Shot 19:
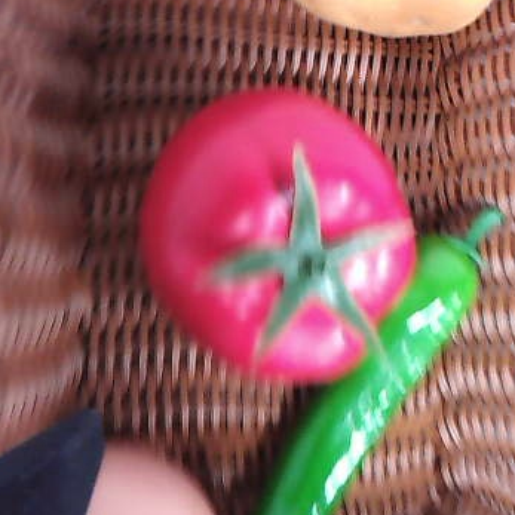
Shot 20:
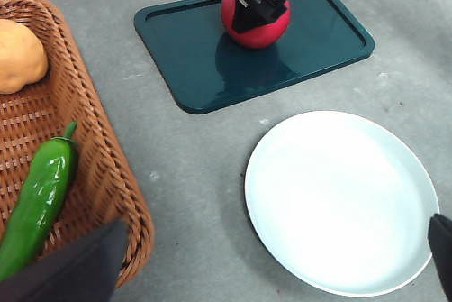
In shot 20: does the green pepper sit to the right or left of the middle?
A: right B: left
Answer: B
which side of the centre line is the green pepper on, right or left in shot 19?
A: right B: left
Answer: A
